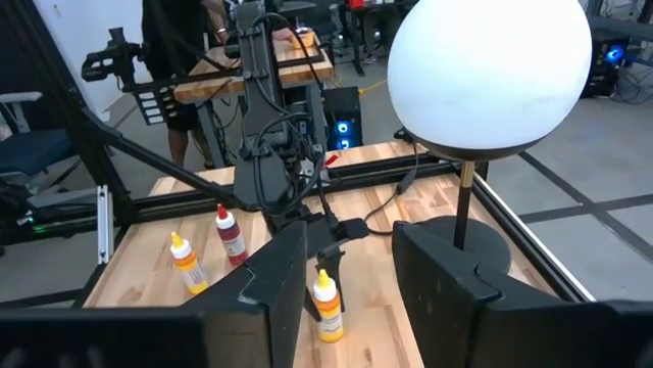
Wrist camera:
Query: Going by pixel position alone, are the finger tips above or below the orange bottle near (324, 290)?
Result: Above.
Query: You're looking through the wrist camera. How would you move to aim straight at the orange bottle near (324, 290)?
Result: 1.1 cm left, then 20.4 cm down.
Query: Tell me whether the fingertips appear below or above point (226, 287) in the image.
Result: Above.
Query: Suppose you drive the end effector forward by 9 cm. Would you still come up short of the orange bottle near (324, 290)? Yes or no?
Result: Yes.
